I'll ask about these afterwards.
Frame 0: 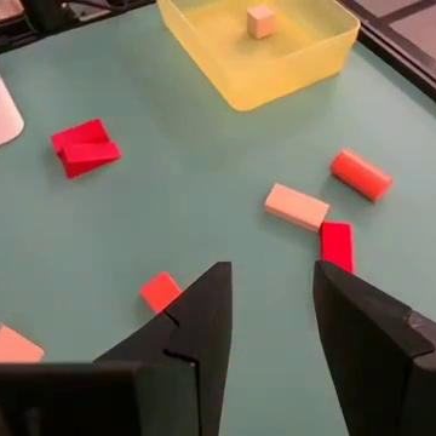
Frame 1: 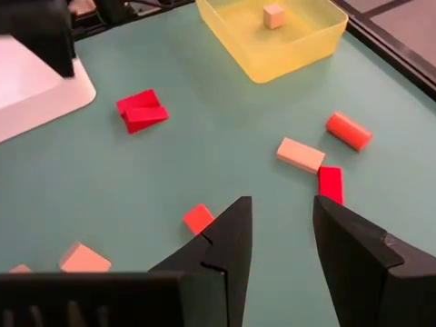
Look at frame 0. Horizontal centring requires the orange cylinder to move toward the left.
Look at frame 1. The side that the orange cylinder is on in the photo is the right.
